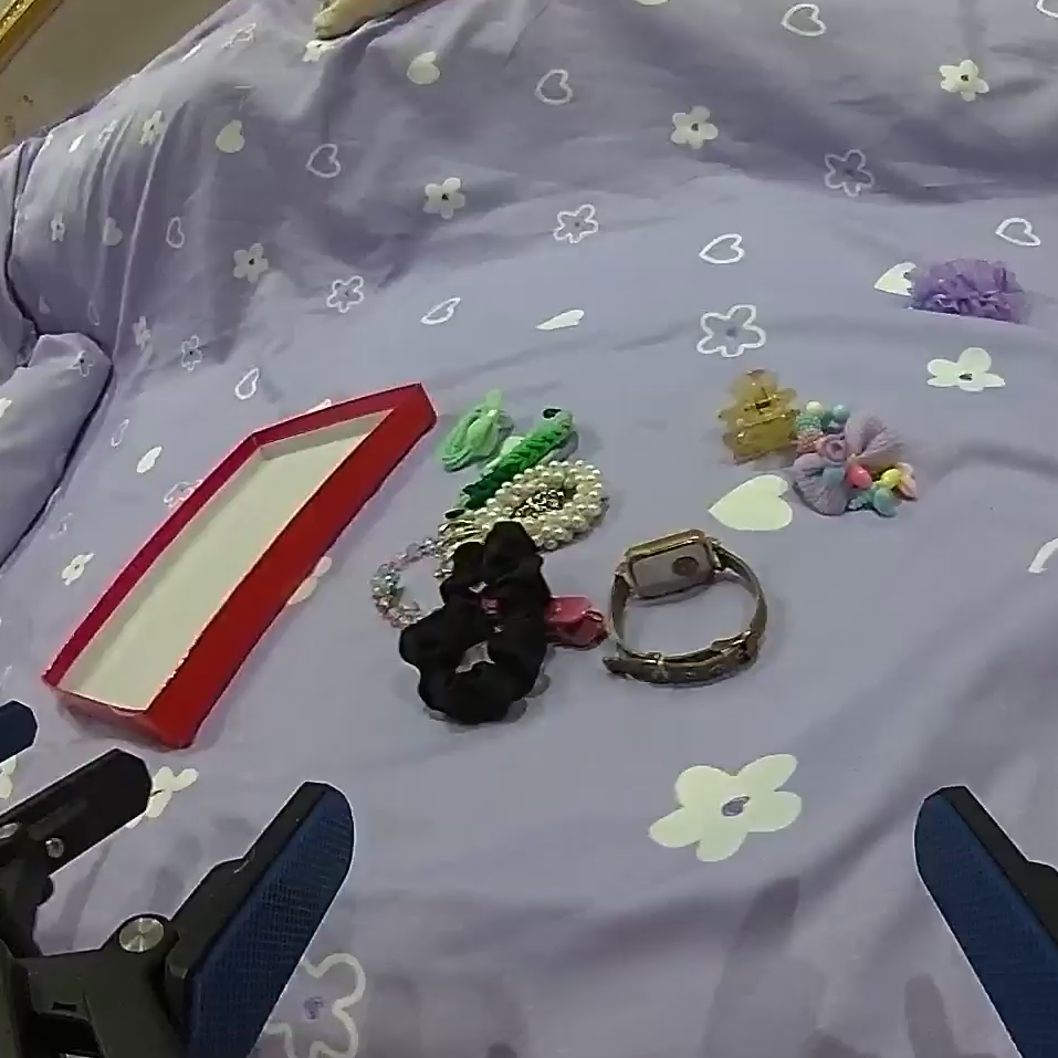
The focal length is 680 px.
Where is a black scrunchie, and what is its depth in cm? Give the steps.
Position in the image: (494, 589)
Endpoints: (434, 709), (539, 552)
Span in the image = √((539 - 434)² + (709 - 552)²) = 189 px
Physical span ≈ 7.1 cm
Depth = focal length · physical span / span in the image = 680 · 7.1 / 189 = 25.5 cm
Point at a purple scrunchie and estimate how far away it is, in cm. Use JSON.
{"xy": [967, 285], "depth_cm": 33.3}
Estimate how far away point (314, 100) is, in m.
0.506
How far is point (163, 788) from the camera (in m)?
0.241
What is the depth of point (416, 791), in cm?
21.5
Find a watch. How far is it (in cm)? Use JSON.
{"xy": [672, 565], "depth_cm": 26.2}
